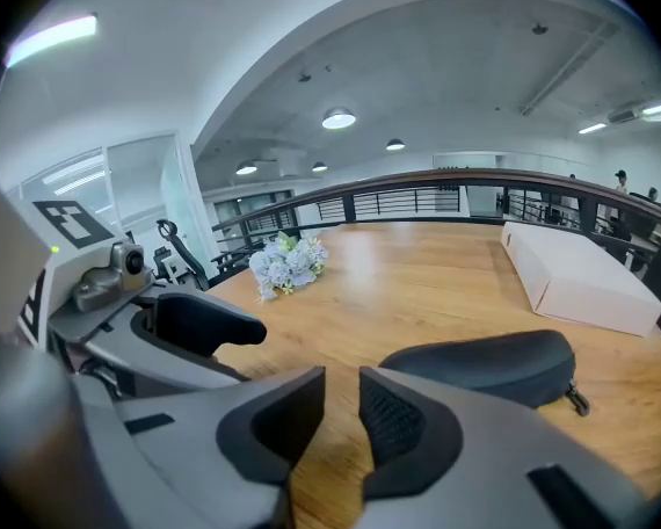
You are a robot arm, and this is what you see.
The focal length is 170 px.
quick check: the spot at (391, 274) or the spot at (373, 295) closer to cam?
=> the spot at (373, 295)
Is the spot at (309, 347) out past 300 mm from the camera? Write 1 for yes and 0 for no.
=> 0
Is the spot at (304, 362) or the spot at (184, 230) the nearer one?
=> the spot at (304, 362)
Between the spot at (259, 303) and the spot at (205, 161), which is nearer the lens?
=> the spot at (259, 303)
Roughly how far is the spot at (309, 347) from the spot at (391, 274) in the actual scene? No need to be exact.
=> about 206 mm
